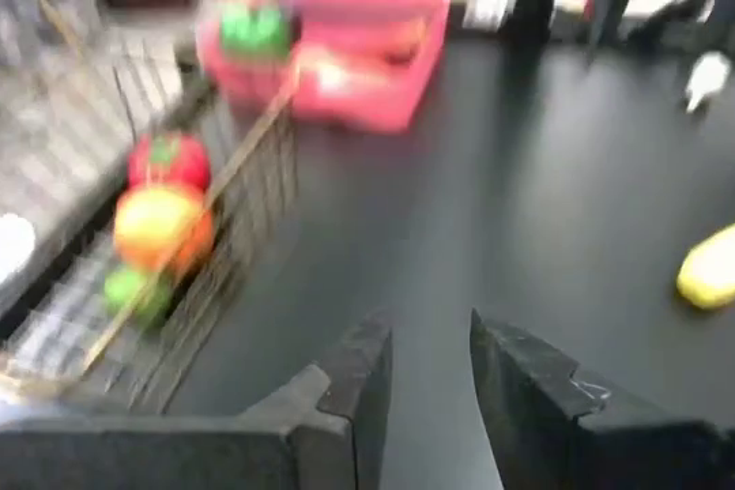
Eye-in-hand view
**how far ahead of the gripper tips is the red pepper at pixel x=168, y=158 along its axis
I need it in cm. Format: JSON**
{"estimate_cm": 29.4}

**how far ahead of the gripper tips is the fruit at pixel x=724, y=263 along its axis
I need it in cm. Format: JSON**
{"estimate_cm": 20.5}

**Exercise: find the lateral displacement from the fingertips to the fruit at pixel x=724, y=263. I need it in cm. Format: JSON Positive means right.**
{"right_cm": 23.6}

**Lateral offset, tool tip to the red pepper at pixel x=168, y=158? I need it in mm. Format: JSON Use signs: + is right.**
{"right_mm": -209}

